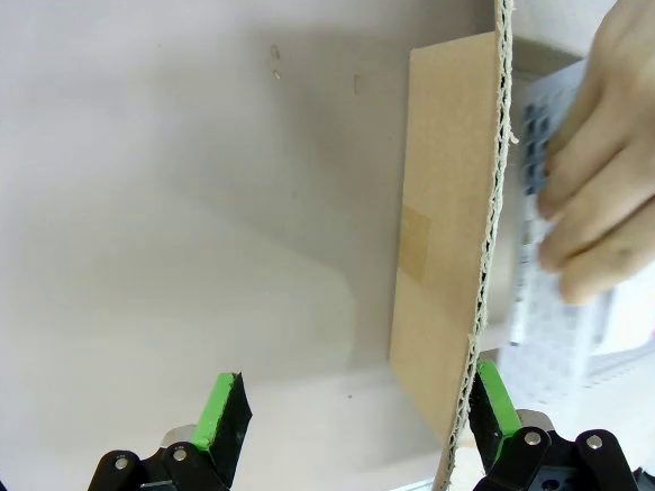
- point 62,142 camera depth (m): 0.215
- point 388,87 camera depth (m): 0.261
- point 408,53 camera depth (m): 0.257
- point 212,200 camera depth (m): 0.255
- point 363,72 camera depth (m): 0.254
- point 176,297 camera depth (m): 0.268
